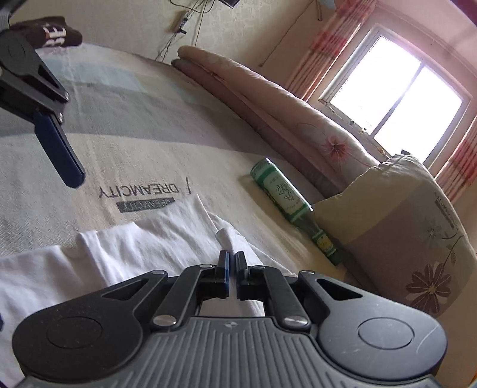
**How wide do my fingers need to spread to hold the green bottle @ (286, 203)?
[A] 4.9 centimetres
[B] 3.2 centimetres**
A

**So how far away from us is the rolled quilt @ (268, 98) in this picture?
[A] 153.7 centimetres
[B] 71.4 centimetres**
B

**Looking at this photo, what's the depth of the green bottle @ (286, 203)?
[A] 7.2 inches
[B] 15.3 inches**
B

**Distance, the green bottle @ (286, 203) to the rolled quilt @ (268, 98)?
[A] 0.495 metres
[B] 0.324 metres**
A

